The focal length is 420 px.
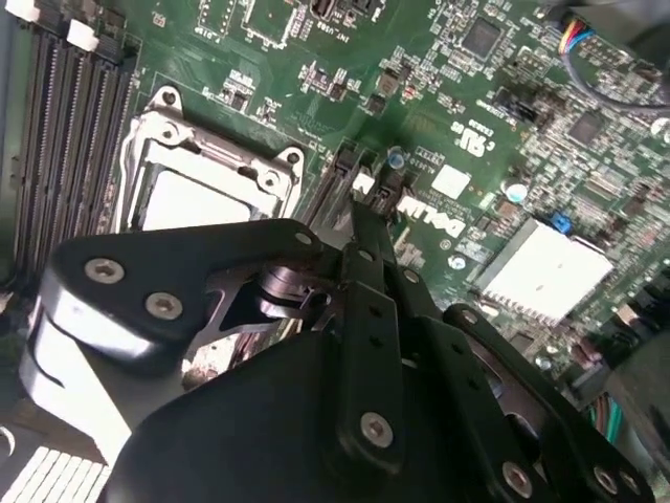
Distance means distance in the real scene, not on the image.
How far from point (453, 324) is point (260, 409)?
2.75 inches

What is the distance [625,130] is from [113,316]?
0.20m

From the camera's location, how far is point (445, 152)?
17.8 cm

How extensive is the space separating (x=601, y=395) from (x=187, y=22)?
26.1 centimetres

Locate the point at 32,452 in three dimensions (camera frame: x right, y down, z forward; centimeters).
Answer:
(-17.1, 11.6, 23.4)

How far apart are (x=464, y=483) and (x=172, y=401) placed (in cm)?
5.0

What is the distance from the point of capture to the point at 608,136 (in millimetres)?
172

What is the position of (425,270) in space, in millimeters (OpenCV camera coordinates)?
(46, 11, 209)

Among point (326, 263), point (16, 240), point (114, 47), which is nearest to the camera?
point (326, 263)

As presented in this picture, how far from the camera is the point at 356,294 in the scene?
0.10m

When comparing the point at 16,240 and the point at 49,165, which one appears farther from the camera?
the point at 16,240

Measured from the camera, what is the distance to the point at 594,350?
0.22 metres

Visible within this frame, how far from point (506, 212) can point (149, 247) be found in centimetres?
15.6

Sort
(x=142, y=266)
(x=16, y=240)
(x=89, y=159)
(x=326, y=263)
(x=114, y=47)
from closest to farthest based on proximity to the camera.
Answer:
(x=142, y=266) → (x=326, y=263) → (x=114, y=47) → (x=89, y=159) → (x=16, y=240)

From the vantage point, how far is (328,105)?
170 millimetres

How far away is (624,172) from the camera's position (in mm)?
179

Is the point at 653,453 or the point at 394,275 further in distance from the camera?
the point at 653,453

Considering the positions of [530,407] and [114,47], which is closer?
[530,407]

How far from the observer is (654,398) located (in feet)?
0.59

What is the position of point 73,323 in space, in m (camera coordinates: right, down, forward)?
(-0.044, 0.013, 0.069)

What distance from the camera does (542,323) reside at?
223 mm

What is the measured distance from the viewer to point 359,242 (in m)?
0.14

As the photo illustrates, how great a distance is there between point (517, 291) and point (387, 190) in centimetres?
8.6
